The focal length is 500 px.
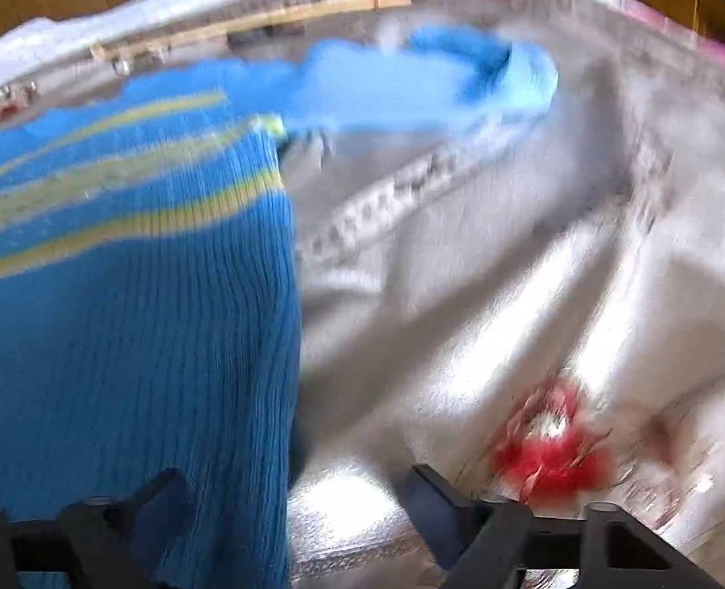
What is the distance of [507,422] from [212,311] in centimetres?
13.1

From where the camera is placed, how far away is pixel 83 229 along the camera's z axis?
0.271 metres

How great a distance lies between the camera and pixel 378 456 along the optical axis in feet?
0.511

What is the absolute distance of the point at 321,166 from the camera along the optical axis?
293mm

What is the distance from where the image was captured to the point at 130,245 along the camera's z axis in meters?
0.255

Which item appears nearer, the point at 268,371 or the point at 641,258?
the point at 268,371

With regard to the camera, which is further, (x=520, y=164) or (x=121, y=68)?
(x=121, y=68)

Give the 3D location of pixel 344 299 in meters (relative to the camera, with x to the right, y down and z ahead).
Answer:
(-0.008, 0.002, 0.223)

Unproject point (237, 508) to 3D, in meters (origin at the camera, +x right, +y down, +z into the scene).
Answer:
(-0.038, 0.065, 0.141)

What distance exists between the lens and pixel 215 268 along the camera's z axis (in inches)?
9.27

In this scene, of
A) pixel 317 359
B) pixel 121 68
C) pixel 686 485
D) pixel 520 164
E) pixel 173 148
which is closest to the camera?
pixel 686 485

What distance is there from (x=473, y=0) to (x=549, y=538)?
1.989ft

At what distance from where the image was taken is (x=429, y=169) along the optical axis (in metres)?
0.270

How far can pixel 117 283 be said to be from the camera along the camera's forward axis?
234mm

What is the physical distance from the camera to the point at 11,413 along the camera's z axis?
0.176 meters

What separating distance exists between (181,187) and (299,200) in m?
0.079

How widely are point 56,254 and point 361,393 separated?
0.662 ft
